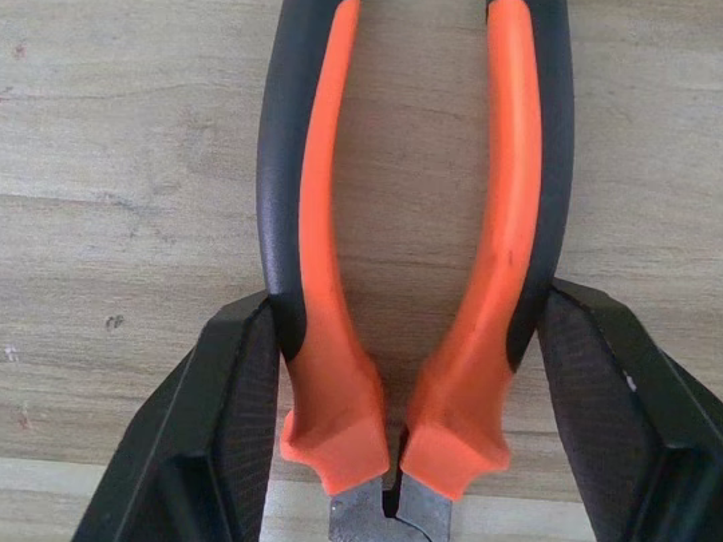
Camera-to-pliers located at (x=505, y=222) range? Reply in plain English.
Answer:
The depth is 3.5 inches.
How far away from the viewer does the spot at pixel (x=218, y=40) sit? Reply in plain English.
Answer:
4.1 inches, roughly.
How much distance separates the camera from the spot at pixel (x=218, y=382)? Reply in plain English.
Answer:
Estimated at 2.8 inches.
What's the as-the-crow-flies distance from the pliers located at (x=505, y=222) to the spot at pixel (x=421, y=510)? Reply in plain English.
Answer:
Somewhere around 2.2 inches.
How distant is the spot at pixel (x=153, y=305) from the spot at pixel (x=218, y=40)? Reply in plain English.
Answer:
Just about 2.2 inches.
